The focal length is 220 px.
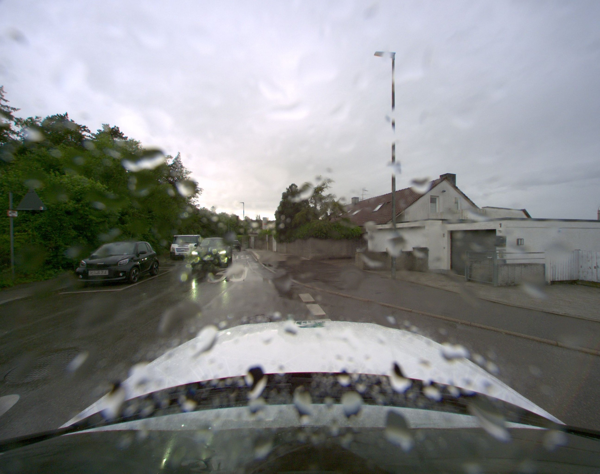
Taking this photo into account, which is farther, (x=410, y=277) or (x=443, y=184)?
(x=443, y=184)

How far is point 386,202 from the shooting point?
72.0 ft

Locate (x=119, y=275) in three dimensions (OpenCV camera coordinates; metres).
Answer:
(-6.37, 1.36, 7.74)

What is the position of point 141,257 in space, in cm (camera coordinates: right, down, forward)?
(-604, 81, 832)

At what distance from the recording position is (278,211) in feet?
59.2

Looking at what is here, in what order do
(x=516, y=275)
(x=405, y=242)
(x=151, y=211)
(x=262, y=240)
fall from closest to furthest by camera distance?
(x=516, y=275) → (x=405, y=242) → (x=151, y=211) → (x=262, y=240)

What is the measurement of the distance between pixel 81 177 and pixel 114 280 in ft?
24.8

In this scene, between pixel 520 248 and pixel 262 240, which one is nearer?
pixel 520 248

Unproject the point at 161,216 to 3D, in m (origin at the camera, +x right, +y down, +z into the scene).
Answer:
(-12.87, -1.73, 20.20)

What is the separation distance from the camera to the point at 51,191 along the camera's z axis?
946 centimetres

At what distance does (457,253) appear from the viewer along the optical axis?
1101 cm

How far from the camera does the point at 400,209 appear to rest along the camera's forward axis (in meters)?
17.4

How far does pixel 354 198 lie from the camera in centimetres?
3091

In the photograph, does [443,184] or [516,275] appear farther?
[443,184]

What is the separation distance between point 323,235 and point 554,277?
10.5 meters

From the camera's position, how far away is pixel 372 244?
16383 millimetres

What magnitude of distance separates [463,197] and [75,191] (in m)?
25.7

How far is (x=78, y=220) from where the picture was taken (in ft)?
33.6

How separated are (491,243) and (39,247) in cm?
1836

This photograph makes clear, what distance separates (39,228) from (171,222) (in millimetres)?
12547

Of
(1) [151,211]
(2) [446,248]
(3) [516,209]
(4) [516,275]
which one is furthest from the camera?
(1) [151,211]

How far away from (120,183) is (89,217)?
38.0 feet

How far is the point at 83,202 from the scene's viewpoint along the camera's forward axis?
1017 centimetres
